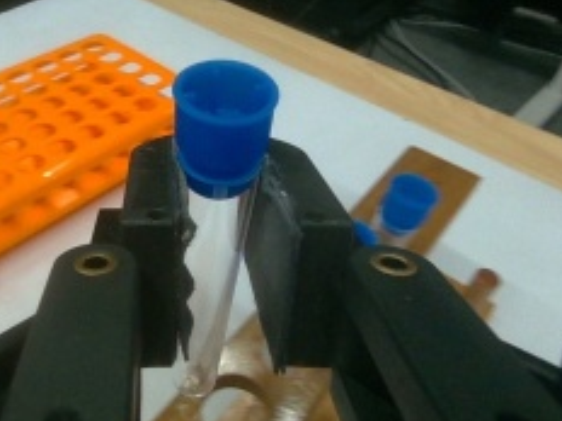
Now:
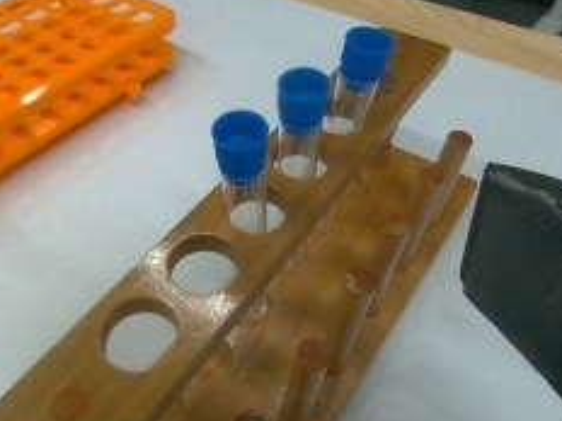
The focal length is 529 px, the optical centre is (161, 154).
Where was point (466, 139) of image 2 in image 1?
[494, 279]
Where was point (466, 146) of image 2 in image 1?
[493, 286]
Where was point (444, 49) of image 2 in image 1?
[474, 178]
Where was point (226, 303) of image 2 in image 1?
out of view
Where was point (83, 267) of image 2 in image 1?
hidden
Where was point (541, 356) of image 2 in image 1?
on the gripper
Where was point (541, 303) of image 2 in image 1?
on the gripper
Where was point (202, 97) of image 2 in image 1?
hidden
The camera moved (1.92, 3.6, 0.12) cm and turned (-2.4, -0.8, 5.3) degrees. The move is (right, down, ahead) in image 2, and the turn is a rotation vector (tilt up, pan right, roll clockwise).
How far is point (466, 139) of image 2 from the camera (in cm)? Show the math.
In image 1: (494, 279)
Lens distortion: small
With the camera's turn undone = (494, 279) rotated by (2.4, 0.8, -5.3) degrees = (511, 225)
Parallax in y = 225 - 139 = 86 px
Pixels from centre = 225 - 154 = 71 px
Depth = (focal length * move down - pixels from centre * move ahead) / parallax = (529 * 3.6 - 71 * 0.12) / 86 = (1904.4 - 8.52) / 86 = 1895.88 / 86 = 22.0 cm
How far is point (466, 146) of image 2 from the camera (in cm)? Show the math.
In image 1: (493, 286)
Lens distortion: small
With the camera's turn undone = (493, 286) rotated by (2.4, 0.8, -5.3) degrees = (510, 232)
Parallax in y = 232 - 146 = 86 px
Pixels from centre = 232 - 154 = 78 px
Depth = (focal length * move down - pixels from centre * move ahead) / parallax = (529 * 3.6 - 78 * 0.12) / 86 = (1904.4 - 9.36) / 86 = 1895.04 / 86 = 22.0 cm
